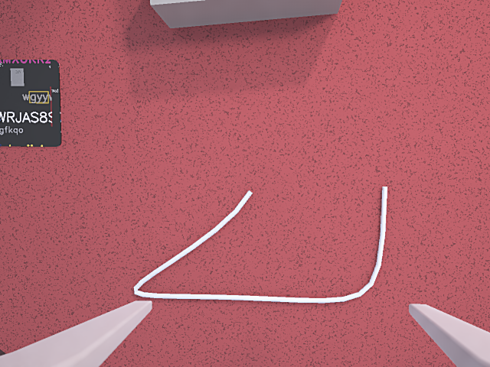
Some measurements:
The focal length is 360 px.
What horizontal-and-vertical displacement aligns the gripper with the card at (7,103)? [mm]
left: 172 mm / up: 100 mm
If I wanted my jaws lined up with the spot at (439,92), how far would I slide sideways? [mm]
right: 98 mm
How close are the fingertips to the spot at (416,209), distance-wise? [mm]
122 mm
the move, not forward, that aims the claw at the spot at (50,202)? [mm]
left: 147 mm / up: 38 mm
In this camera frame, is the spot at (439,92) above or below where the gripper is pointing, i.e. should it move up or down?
up
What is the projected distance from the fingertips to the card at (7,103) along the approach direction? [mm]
79 mm
